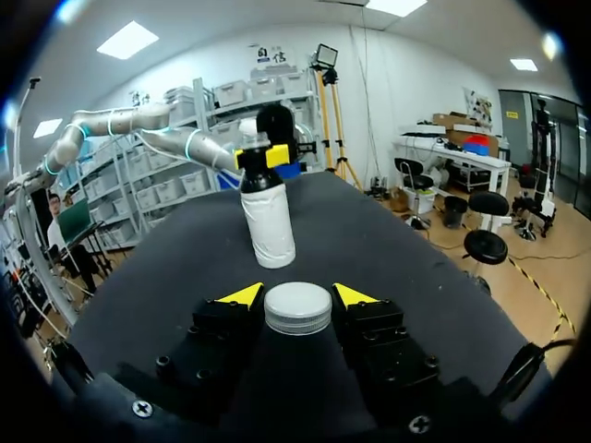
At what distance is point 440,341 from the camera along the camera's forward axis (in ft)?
0.42

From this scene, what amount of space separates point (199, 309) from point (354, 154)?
2.57 meters

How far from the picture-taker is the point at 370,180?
2546mm

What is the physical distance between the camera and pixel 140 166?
1.70 metres

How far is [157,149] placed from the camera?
1.559 feet

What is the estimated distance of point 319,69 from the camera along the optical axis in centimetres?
138.8

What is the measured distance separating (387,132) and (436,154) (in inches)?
38.93

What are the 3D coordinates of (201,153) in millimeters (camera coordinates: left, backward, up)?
(278, -472, 189)

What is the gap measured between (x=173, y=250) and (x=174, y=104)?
185.1 centimetres

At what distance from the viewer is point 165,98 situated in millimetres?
1349

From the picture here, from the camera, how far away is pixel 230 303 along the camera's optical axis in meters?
0.08

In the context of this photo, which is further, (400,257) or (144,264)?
(144,264)

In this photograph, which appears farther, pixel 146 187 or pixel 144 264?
pixel 146 187

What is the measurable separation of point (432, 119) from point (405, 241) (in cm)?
315.4

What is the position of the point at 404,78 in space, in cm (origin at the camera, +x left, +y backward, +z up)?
(-149.0, -195.1, 205.7)

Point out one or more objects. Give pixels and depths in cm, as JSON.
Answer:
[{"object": "cap", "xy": [297, 307], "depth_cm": 8.7}, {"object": "bottle", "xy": [269, 226], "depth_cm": 26.8}]

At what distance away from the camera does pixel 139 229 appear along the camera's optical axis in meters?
1.94

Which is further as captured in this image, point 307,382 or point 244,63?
point 244,63
